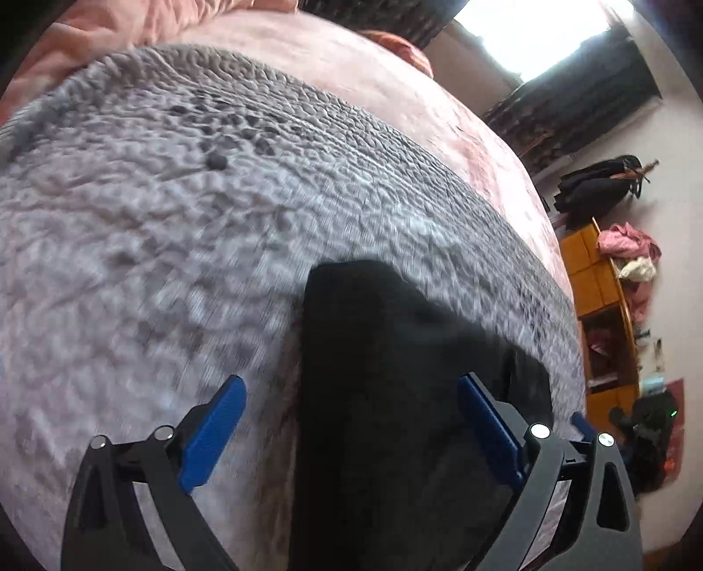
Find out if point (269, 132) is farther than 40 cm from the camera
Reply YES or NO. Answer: NO
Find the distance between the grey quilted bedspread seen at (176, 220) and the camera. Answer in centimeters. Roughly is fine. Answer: about 18 cm
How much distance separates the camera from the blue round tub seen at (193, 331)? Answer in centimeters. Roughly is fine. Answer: no blue round tub visible
